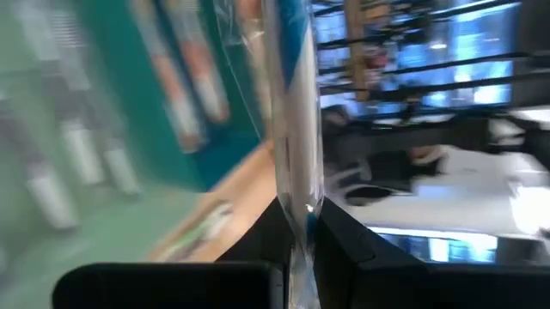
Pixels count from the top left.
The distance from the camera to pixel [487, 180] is 3901 mm.
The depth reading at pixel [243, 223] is 499 mm.
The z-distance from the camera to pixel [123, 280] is 34 mm.
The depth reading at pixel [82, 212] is 254 mm.
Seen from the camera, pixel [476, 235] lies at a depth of 4077 mm.
